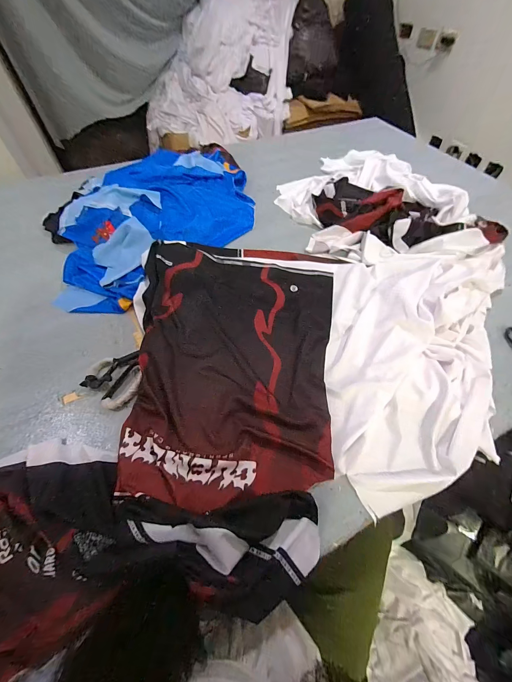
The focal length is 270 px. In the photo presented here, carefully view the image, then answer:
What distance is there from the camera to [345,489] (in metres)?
0.396

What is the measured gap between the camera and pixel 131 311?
1.896 feet

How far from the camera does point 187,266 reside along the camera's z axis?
0.631m

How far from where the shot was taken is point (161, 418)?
446 mm

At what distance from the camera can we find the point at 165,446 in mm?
419

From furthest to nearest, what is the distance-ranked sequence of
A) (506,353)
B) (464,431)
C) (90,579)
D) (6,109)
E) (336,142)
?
(6,109) > (336,142) > (506,353) > (464,431) > (90,579)

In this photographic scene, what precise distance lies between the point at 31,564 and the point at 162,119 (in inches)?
79.99

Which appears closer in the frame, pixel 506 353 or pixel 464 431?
pixel 464 431

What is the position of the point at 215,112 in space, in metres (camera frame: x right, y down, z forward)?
(-0.231, -1.315, 1.558)

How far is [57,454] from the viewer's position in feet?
1.372

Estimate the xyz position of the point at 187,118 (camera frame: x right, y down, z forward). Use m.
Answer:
(-0.400, -1.302, 1.586)

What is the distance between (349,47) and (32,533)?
8.090 feet

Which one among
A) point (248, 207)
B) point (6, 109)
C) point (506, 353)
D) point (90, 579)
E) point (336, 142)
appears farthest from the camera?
point (6, 109)

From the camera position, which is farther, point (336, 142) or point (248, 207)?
point (336, 142)

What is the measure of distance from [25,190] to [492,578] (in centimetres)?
191.2

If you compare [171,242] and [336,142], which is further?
[336,142]

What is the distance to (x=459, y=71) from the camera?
5.018 ft

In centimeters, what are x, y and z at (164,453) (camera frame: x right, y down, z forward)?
(-13.7, 16.9, 40.8)

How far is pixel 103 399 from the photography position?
0.469 meters

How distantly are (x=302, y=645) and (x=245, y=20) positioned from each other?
7.946 feet

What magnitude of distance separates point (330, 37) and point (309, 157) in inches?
43.91

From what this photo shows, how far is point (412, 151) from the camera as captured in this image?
109.1 centimetres

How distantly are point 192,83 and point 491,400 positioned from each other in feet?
6.719
